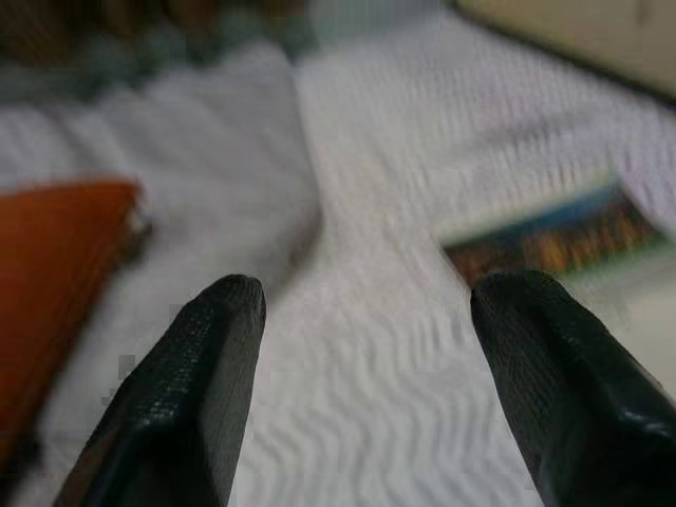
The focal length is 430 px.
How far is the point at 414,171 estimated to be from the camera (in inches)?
20.57

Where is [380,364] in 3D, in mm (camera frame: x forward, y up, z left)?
(334, -86, -29)

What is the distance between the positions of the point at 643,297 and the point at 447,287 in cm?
15.4

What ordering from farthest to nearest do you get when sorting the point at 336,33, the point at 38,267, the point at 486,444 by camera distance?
the point at 336,33
the point at 38,267
the point at 486,444

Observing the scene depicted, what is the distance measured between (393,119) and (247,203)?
26.3 cm

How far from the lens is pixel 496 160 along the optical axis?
0.51 meters

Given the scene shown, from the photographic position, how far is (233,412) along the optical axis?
0.07 m

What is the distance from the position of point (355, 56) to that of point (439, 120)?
32.1 centimetres

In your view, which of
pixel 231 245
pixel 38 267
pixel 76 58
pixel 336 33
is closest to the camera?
pixel 38 267

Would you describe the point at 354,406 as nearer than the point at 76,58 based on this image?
Yes

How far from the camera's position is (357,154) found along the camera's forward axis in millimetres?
575

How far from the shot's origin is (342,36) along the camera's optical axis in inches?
35.38

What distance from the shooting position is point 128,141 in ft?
2.24

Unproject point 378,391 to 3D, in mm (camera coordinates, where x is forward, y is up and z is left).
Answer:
(318, -102, -26)

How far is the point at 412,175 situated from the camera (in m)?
0.52

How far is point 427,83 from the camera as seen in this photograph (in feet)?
2.27

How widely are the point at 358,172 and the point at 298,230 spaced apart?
6.27 inches

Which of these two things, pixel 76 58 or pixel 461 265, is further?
pixel 76 58

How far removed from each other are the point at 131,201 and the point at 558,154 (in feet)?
1.56

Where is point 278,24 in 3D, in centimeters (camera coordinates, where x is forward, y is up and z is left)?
(86.1, 46.2, 13.1)

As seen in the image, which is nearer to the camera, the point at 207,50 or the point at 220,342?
the point at 220,342

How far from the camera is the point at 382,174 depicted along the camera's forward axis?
0.53m

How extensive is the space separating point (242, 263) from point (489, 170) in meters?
0.30
